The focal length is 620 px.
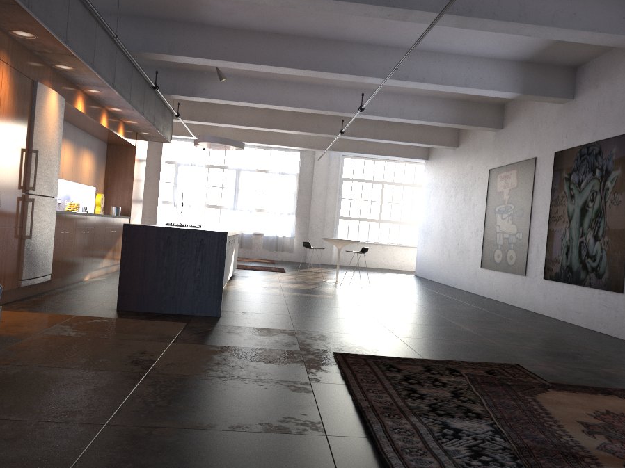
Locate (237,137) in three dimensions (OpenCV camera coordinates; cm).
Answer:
(-216, -279, 1784)

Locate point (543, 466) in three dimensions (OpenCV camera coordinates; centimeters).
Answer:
(107, 108, 282)

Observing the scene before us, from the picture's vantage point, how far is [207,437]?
3.00m

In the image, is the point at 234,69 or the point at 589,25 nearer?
the point at 589,25

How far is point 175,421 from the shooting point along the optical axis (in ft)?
10.5

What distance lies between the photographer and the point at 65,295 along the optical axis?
7734 millimetres

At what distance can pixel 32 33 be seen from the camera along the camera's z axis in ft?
19.6

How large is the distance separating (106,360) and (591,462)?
3.19 metres

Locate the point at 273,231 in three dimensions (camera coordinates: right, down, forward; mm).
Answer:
(-1280, -91, 20491)

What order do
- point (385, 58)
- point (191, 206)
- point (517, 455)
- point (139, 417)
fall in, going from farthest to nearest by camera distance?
1. point (191, 206)
2. point (385, 58)
3. point (139, 417)
4. point (517, 455)

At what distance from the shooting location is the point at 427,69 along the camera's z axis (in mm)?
9464

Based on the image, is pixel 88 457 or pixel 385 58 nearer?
pixel 88 457

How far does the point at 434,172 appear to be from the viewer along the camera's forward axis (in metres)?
17.4

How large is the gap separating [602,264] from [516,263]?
289 cm

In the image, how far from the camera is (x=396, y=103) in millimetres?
12386

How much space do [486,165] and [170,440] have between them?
37.9 ft

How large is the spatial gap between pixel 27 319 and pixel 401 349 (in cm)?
353

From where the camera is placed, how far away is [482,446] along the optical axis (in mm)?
3100

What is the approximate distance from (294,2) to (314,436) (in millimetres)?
4946

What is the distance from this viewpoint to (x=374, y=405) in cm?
368

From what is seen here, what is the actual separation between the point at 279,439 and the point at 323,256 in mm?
17792

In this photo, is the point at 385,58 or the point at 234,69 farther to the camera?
the point at 234,69

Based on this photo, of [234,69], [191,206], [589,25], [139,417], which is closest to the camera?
[139,417]
